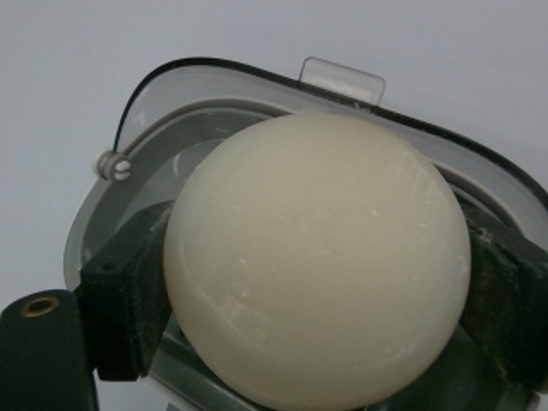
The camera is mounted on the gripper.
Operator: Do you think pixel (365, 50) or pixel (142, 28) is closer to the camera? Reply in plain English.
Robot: Pixel (365, 50) sits closer.
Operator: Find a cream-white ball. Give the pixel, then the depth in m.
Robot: (317, 257), 0.060 m
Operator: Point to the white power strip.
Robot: I don't see any white power strip in this image.
